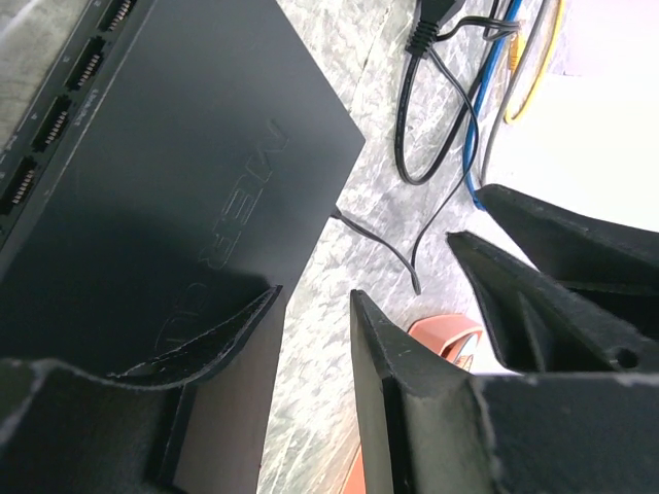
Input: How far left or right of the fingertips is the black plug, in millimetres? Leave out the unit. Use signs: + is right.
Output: +60
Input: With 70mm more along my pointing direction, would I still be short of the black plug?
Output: Yep
